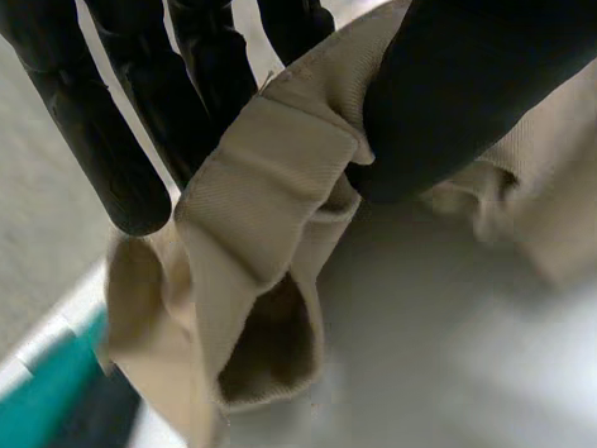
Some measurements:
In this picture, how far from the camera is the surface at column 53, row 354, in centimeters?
Roughly 39.3 cm.
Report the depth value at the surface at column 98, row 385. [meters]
Somewhere near 0.329 m.
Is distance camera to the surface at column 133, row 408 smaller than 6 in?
no
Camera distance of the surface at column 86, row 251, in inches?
24.4 in.
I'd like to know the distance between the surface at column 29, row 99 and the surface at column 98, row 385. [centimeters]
Around 39.2 cm.
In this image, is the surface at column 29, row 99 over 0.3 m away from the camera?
yes
